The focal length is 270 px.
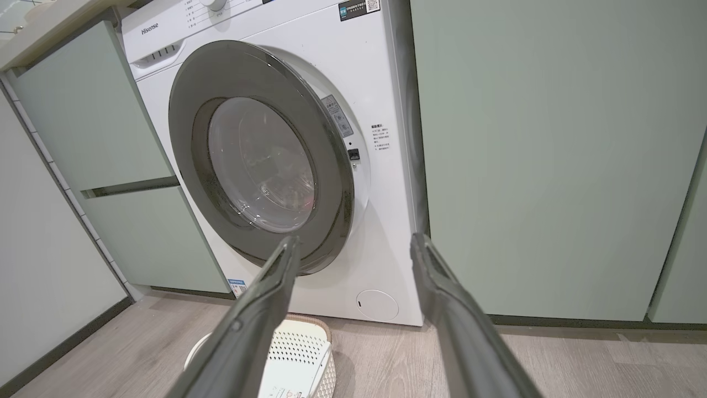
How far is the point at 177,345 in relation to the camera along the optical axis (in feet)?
2.828

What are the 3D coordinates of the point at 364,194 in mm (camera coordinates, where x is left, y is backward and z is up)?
(-26, -582, 9)

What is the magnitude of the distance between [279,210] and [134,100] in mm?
449

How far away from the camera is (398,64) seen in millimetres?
453

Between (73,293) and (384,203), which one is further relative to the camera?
(73,293)

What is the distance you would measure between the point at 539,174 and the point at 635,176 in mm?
146

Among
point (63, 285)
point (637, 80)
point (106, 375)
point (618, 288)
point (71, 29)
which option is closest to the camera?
point (637, 80)

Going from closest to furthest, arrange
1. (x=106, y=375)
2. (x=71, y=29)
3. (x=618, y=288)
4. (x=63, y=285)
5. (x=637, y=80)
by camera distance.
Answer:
(x=637, y=80)
(x=618, y=288)
(x=71, y=29)
(x=106, y=375)
(x=63, y=285)

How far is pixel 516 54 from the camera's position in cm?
40.0

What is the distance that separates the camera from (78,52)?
0.636m

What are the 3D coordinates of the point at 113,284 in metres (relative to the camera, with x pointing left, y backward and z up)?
(1.004, -1.098, -0.363)

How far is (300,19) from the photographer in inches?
18.10

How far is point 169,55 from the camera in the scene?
56.8 cm

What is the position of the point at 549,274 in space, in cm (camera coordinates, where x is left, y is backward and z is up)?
(-39.9, -53.8, -15.4)

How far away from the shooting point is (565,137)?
429 millimetres

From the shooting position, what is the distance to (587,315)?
0.556 metres

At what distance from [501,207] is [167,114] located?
77.0cm

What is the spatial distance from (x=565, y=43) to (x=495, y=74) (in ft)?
0.323

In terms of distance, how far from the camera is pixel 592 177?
0.442 m

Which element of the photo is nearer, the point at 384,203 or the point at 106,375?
the point at 384,203

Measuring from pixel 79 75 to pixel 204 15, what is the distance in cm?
46.3

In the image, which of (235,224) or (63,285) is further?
(63,285)

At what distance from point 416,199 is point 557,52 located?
0.326m
